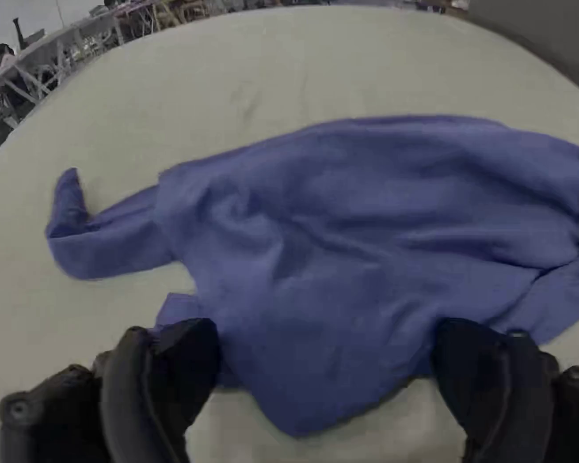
Find the real distance, not the image one, between point (x=369, y=47) and point (x=348, y=40). Tell me briefly.
I'd say 55 mm.
Find the real distance, not the image one, between point (x=303, y=3) and point (x=475, y=45). Tell me briefly.
I'd say 4142 mm.
Find the real distance, not the image one, between point (x=186, y=4) and point (x=209, y=14). Tell me briefly.
I'd say 639 mm.
I want to know how far point (x=209, y=14) is from the camera. Tell me briefly.
The camera is 3630 mm from point (x=209, y=14).
Depth reading at point (x=303, y=3)? Tell me briefly.
The camera is 2982 mm from point (x=303, y=3).
